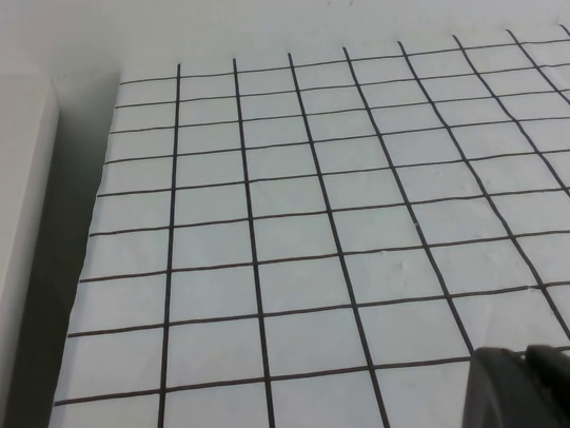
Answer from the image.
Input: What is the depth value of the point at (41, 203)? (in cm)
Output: It's about 49.0 cm away.
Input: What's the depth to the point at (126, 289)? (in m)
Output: Around 0.369 m.
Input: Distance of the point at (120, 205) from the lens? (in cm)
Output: The point at (120, 205) sits about 43.6 cm away.
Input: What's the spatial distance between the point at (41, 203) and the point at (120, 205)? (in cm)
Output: Roughly 9.2 cm in a straight line.
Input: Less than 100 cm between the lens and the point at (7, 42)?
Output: yes
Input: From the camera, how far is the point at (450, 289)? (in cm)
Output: 35.7 cm.
